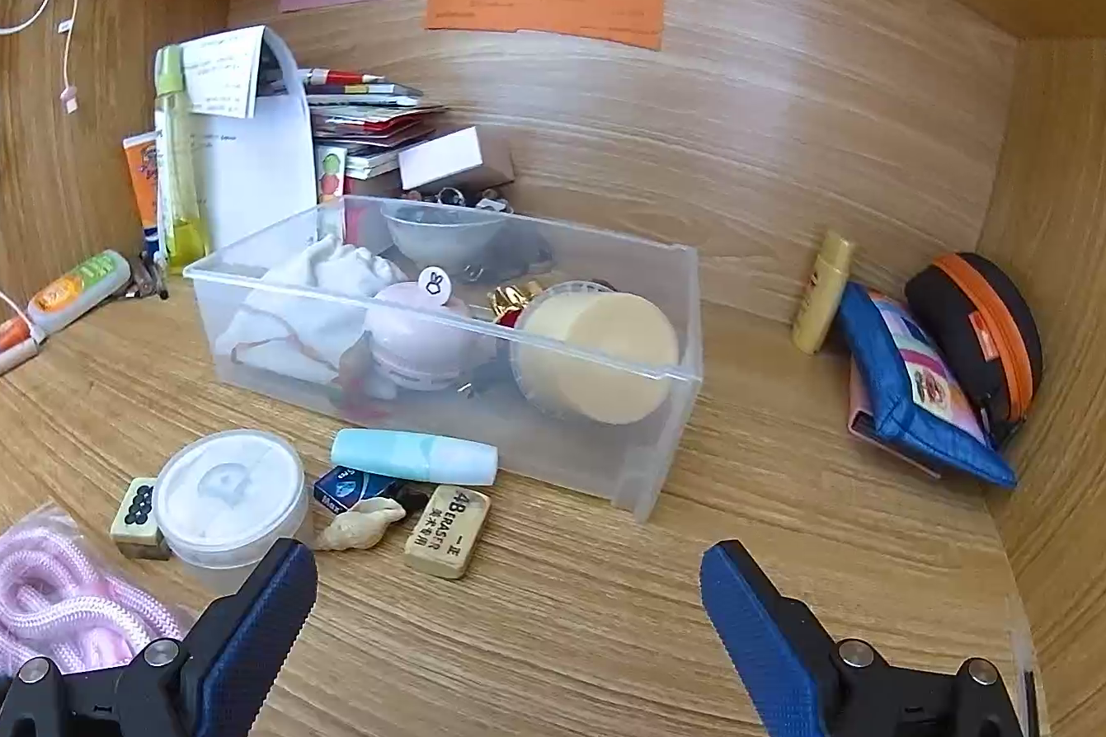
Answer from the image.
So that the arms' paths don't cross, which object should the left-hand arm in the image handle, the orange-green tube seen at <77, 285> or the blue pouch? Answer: The orange-green tube.
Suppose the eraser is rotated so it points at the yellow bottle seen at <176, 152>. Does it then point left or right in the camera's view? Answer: Left.
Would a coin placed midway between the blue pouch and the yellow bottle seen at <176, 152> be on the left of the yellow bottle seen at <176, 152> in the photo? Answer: No.
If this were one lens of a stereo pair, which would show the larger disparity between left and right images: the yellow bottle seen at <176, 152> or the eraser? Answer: The eraser.
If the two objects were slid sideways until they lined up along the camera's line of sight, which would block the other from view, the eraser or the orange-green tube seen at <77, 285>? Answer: The eraser.
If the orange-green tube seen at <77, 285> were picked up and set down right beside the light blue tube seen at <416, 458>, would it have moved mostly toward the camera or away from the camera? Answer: Toward the camera.
